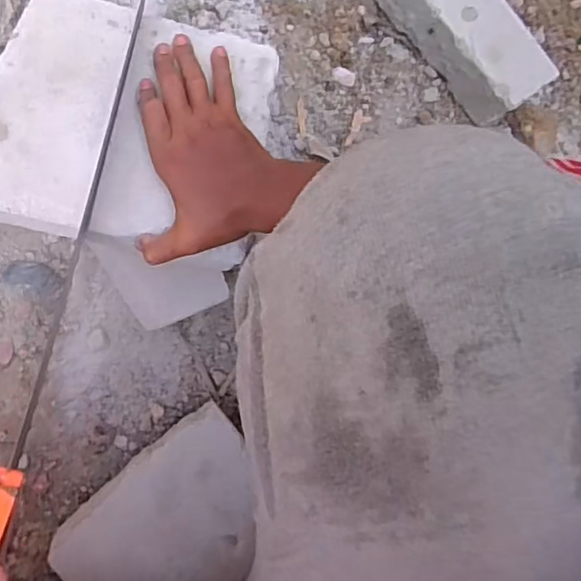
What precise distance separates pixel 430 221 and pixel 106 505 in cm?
45.5

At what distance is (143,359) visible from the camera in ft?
2.001

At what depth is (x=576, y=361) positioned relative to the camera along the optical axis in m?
0.199

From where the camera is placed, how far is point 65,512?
1.947 ft

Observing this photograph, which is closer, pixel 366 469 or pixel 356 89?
pixel 366 469

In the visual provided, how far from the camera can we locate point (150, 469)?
0.548 m

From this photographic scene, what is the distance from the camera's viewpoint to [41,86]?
1.422ft

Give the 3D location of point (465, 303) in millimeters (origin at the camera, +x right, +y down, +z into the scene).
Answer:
(50, 3, 189)

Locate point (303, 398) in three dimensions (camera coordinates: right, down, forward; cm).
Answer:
(0.3, 3.8, 22.2)

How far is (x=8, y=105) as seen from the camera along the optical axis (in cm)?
42.5

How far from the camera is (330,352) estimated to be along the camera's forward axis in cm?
20.5

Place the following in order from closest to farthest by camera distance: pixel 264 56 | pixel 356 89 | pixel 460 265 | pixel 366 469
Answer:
pixel 460 265
pixel 366 469
pixel 264 56
pixel 356 89

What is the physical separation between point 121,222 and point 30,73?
14.5cm

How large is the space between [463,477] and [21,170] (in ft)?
1.241

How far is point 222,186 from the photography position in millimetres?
441

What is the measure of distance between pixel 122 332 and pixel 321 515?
403mm

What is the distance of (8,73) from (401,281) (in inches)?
15.56

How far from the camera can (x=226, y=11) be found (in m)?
0.619

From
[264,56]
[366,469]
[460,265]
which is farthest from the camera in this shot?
[264,56]

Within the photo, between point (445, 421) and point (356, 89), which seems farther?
point (356, 89)

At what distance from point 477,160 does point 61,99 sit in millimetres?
358

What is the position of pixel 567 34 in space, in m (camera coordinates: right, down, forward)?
(0.333, -0.321, 0.759)

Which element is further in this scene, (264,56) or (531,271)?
(264,56)
